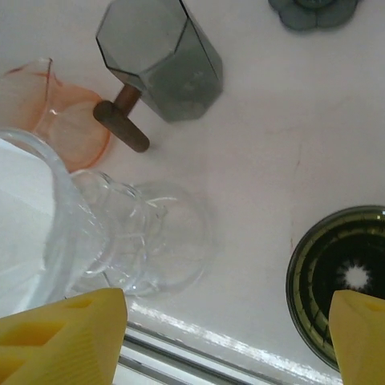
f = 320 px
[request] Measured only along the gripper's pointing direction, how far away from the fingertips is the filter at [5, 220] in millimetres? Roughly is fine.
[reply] 56 mm
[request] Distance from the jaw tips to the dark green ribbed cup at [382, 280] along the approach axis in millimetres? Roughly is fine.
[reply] 125 mm
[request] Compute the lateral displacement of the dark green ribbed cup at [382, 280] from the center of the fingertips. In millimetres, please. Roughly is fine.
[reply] 125 mm right
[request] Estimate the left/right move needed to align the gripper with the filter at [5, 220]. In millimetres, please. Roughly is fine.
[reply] 105 mm left
